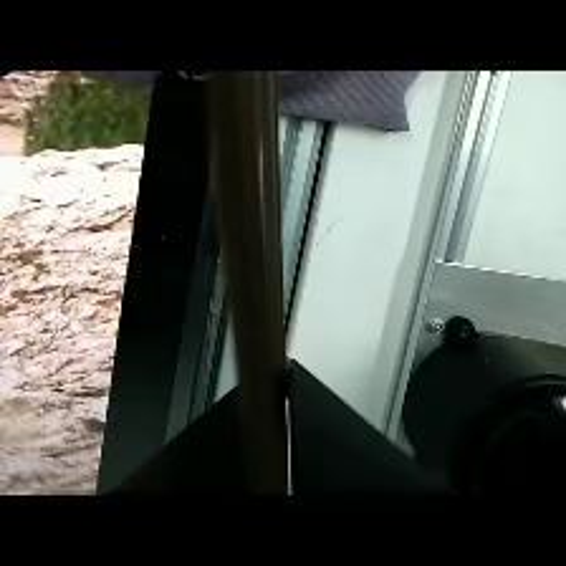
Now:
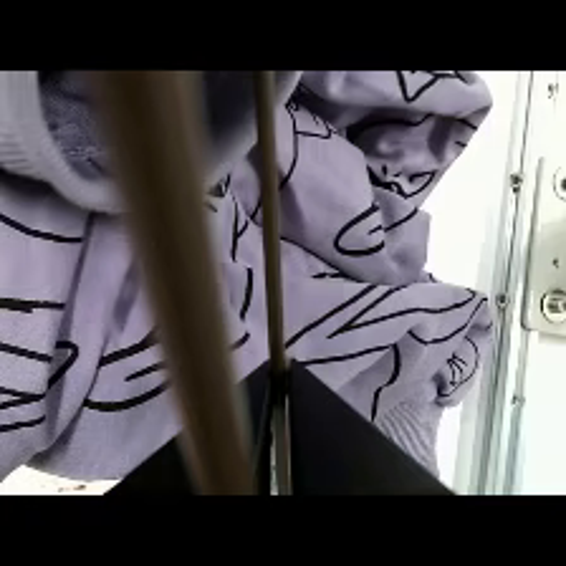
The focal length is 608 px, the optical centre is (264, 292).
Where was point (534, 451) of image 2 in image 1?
[512, 119]
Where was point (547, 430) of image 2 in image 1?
[528, 101]
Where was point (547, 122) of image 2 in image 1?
out of view
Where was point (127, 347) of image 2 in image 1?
out of view
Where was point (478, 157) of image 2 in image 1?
out of view
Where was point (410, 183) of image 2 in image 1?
out of view
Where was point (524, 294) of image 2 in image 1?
out of view
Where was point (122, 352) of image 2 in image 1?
out of view
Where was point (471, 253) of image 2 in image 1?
out of view
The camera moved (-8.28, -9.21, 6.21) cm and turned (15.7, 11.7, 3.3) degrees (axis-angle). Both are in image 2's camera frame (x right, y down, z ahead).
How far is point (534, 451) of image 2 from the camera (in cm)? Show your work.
Match in image 1: (512, 119)
Lens distortion: small
Without the rotation = (512, 119) rotated by (-15.7, -11.7, -3.3) degrees = (365, 286)
Shift in x = 365 − 534 = -169 px
Pixels from centre = 365 − 264 = 101 px
Depth = (focal length × move right − pixels from centre × move ahead) / shift = (608 × (-8.28) − 101 × 6.21) / (-169) = (-5034.24 − 627.21) / (-169) = -5661.45 / (-169) = 33.5 cm
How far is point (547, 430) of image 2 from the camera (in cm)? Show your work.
Match in image 1: (528, 101)
Lens distortion: small
Without the rotation = (528, 101) rotated by (-15.7, -11.7, -3.3) degrees = (376, 270)
Shift in x = 376 − 547 = -171 px
Pixels from centre = 376 − 264 = 112 px
Depth = (focal length × move right − pixels from centre × move ahead) / shift = (608 × (-8.28) − 112 × 6.21) / (-171) = (-5034.24 − 695.52) / (-171) = -5729.76 / (-171) = 33.5 cm
